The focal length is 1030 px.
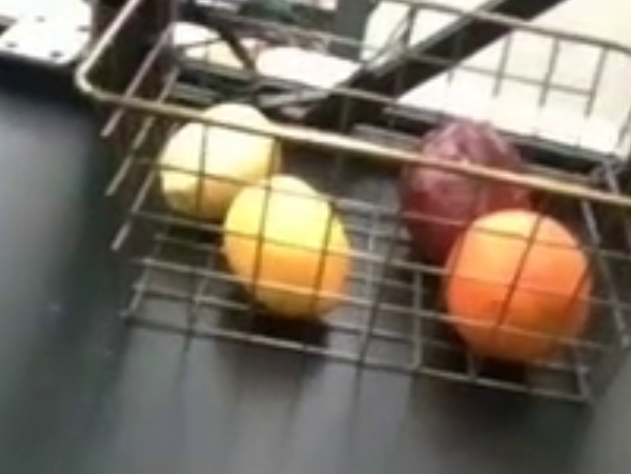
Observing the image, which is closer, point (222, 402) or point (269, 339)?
point (222, 402)

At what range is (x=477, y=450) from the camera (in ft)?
1.513

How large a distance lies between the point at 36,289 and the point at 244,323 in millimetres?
102

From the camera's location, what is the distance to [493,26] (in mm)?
636

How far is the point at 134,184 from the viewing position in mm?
615

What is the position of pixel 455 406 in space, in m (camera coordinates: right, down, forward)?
(0.068, 0.082, 0.487)

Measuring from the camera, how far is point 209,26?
71.7 cm

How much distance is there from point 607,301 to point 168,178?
10.11 inches

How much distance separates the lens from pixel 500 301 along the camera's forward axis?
19.04 inches

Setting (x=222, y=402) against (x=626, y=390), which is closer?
(x=222, y=402)

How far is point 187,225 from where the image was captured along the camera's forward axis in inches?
22.58

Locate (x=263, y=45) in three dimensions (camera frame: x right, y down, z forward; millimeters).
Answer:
(-35, -134, 759)

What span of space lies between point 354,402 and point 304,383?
0.084 ft

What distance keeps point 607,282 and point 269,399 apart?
0.248 m

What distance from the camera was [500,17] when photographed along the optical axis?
0.616 m

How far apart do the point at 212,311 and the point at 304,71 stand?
28.3 centimetres

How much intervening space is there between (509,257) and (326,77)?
289 mm

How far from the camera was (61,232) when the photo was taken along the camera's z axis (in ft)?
1.836

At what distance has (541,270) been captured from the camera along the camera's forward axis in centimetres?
48.1

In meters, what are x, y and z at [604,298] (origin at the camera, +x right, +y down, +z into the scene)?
(0.171, 0.037, 0.597)
